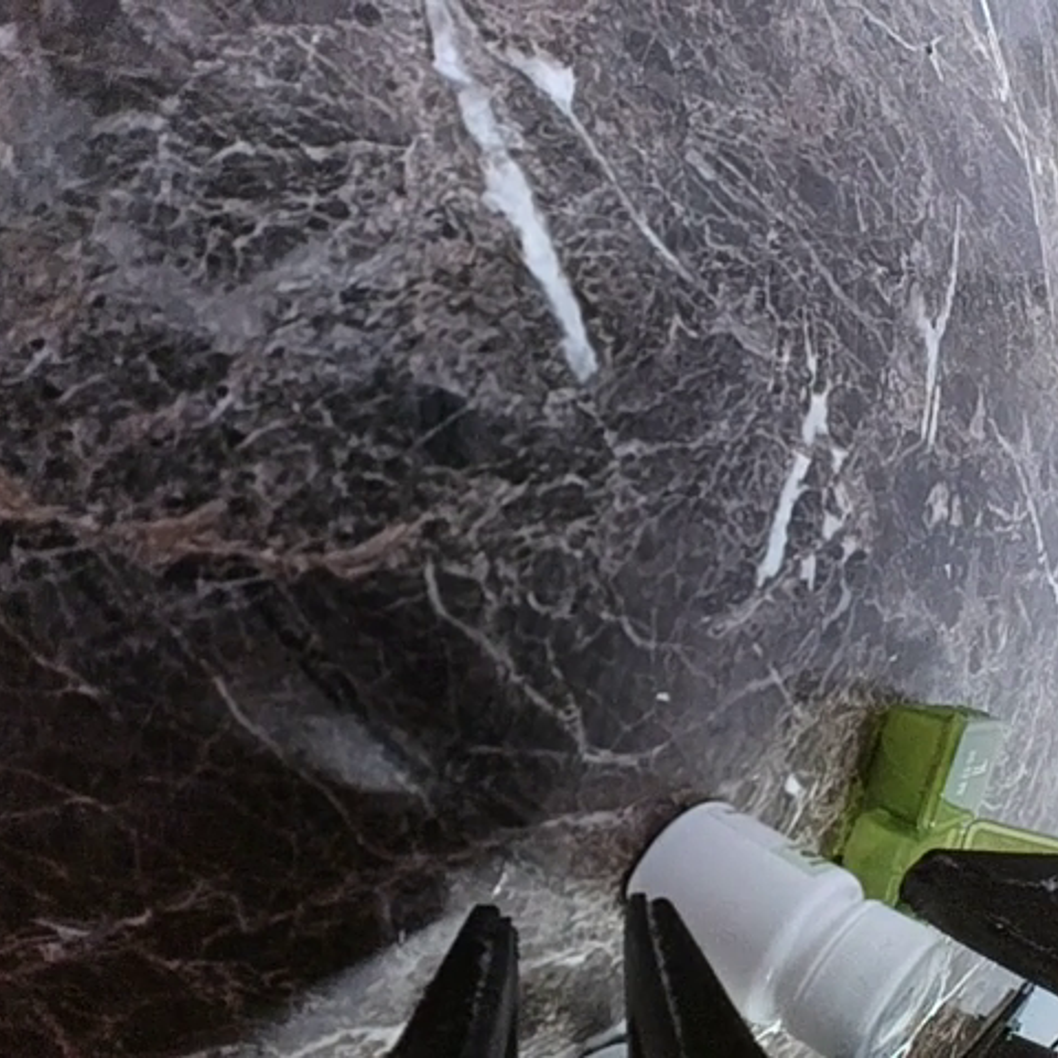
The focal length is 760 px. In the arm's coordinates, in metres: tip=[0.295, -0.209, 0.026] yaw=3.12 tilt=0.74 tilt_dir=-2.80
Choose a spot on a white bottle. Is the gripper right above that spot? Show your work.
White bottle: pixel (812, 957)
Where the gripper would land: (506, 883)
Offset right in the image ≈ 0.025 m
Offset up in the image ≈ -0.007 m
Image right, in the arm's axes = (cos(yaw), sin(yaw)) = (cos(3.12), sin(3.12)) = (-1.000, 0.022)
Image up, in the arm's axes = (-sin(yaw), cos(yaw)) = (-0.022, -1.000)
Move = offset right × image right + offset up × image up = 0.025 × (-1.000, 0.022) + (-0.007) × (-0.022, -1.000) = (-0.025, 0.008) m
Target = tip + move = (0.295, -0.209) + (-0.025, 0.008) = (0.270, -0.201) m
Length of the move = √((-0.025)² + 0.008²) = 0.026 m
Lined up (within 0.02 m)? 0.026 ≥ 0.02, so no
